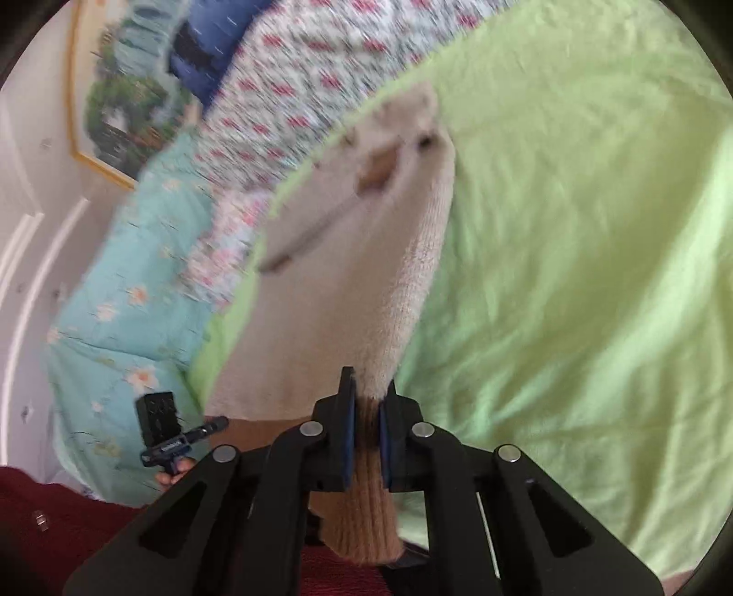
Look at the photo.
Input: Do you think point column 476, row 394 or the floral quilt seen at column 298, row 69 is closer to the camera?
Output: point column 476, row 394
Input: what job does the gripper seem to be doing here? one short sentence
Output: It seems to be handling or folding a beige knitted garment on a bed.
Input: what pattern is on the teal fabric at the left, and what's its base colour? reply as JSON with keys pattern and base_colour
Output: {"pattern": "floral", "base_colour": "teal"}
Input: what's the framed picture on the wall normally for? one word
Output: Decoration
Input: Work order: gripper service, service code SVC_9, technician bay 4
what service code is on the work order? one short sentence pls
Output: The service code is SVC_9.
